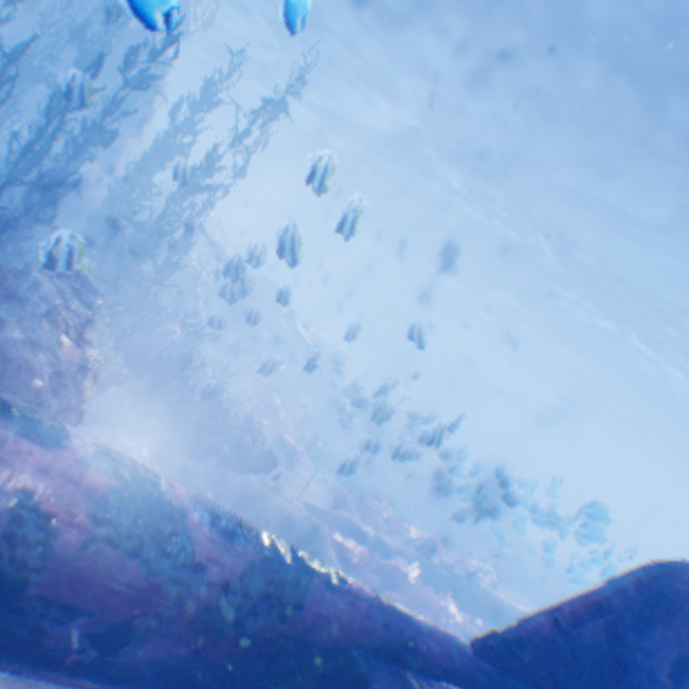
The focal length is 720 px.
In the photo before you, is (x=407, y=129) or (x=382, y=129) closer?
(x=407, y=129)

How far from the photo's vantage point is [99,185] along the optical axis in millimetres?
20965

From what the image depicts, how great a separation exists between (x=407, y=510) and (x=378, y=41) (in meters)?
17.9

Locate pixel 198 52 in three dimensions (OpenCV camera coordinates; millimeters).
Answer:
(-9056, -17816, 42020)

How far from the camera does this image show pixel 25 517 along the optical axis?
332 centimetres

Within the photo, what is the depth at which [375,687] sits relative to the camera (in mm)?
4060

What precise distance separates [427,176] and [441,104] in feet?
26.7

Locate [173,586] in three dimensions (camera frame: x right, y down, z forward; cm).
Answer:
(-91, 126, 371)

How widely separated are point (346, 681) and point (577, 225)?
84.2 feet

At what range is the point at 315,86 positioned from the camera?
1310 inches

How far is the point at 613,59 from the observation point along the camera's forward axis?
57.8ft

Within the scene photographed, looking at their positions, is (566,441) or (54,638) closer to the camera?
(54,638)

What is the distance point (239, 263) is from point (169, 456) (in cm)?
358

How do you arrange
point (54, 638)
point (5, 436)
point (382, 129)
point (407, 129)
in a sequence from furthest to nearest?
point (382, 129) > point (407, 129) > point (54, 638) > point (5, 436)

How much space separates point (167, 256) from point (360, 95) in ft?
56.7

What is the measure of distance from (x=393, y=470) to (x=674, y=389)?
51.7ft

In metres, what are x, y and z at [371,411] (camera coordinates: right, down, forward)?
(0.38, 1.24, 13.92)

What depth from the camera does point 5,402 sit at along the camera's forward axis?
3462 mm

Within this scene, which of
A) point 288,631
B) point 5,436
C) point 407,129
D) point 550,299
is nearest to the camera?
point 5,436

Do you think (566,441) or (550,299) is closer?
(550,299)

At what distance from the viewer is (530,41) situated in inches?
750

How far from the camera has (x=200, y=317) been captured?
84.9 feet

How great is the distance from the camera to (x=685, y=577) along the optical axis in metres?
4.98
